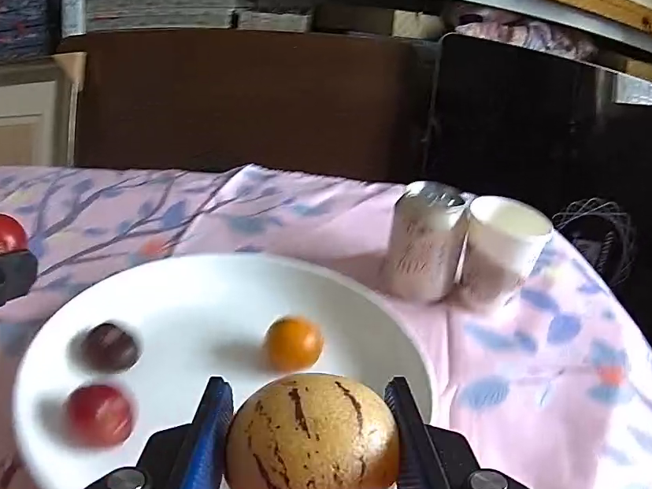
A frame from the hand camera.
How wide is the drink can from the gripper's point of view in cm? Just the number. 6.1
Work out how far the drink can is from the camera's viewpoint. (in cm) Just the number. 38.3
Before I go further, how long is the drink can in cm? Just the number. 10.5
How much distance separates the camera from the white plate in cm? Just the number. 36.4
